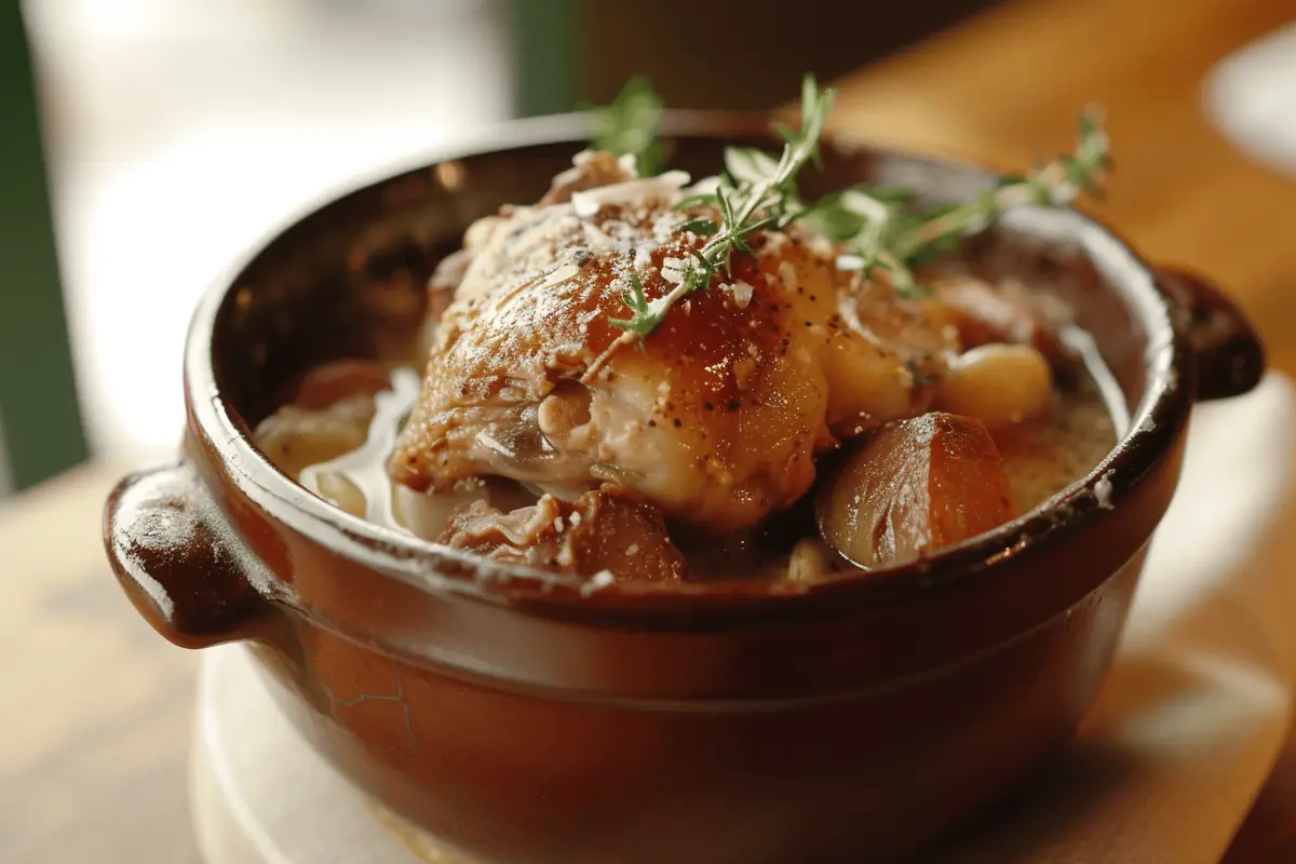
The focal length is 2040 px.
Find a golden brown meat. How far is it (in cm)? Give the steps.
Position in the image: (666, 388)
Edges: (433, 356), (939, 364)
Span in the image = √((939 − 433)² + (364 − 356)²) = 506 px
Actual span ≈ 8.1 cm
Depth = focal length × actual span ÷ span in the image = 2040 × 8.1 ÷ 506 = 32.7 cm
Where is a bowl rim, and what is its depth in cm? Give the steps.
Position in the image: (744, 592)
Edges: (192, 429), (1187, 414)
Span in the image = √((1187 − 192)² + (429 − 414)²) = 995 px
Actual span ≈ 14.9 cm
Depth = focal length × actual span ÷ span in the image = 2040 × 14.9 ÷ 995 = 30.5 cm
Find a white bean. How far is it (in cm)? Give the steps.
Position in the image: (997, 385)
Edges: (935, 393), (1051, 377)
Span in the image = √((1051 − 935)² + (393 − 377)²) = 117 px
Actual span ≈ 2.1 cm
Depth = focal length × actual span ÷ span in the image = 2040 × 2.1 ÷ 117 = 36.6 cm
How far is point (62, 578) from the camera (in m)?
0.433
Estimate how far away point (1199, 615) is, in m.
0.391
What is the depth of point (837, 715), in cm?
29.5
